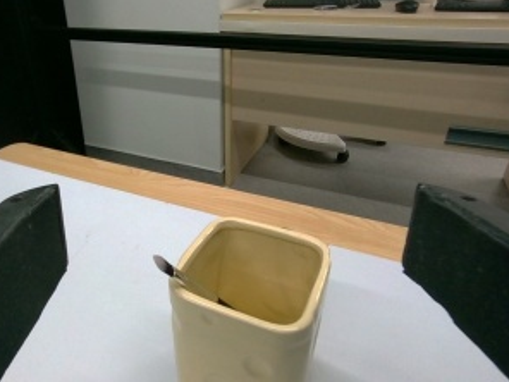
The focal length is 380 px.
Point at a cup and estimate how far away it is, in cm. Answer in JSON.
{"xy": [257, 262], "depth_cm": 26.3}
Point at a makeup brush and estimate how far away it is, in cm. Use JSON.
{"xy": [191, 284], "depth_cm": 20.6}
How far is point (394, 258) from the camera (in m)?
0.392
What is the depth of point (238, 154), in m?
1.739
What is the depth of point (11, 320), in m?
0.069
